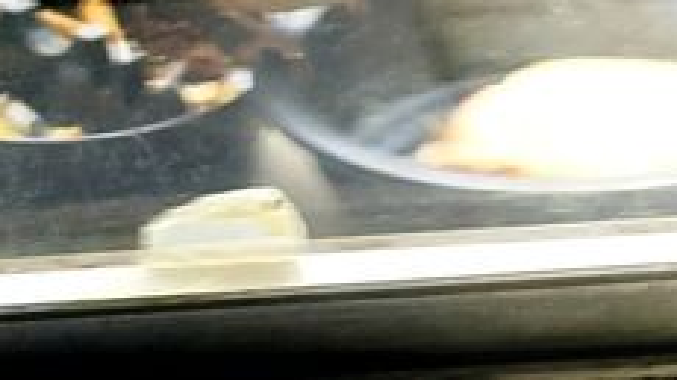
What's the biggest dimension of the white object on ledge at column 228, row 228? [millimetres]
Around 47 mm long.
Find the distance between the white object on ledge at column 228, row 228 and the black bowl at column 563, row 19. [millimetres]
~145 mm
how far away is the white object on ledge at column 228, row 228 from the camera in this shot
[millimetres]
Somewhere near 916 mm.
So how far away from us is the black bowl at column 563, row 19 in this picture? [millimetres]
Roughly 997 mm.
